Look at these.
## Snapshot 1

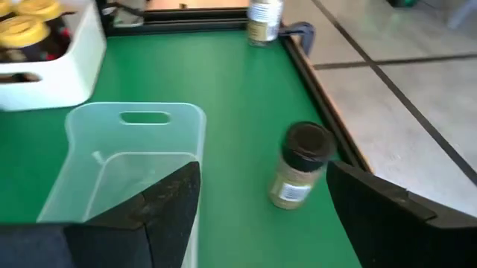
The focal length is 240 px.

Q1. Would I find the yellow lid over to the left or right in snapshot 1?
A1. Left.

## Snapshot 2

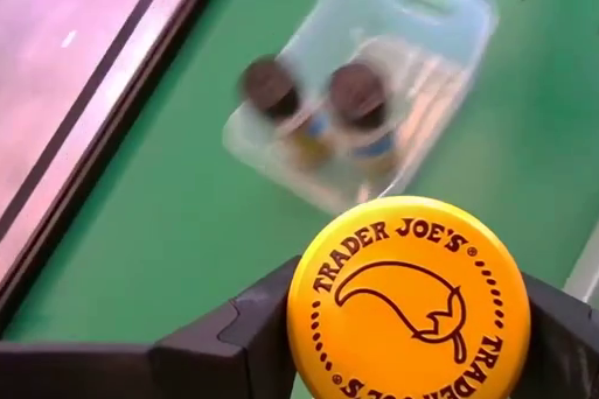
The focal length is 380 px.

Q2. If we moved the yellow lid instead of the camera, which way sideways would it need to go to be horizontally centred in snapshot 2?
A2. Left.

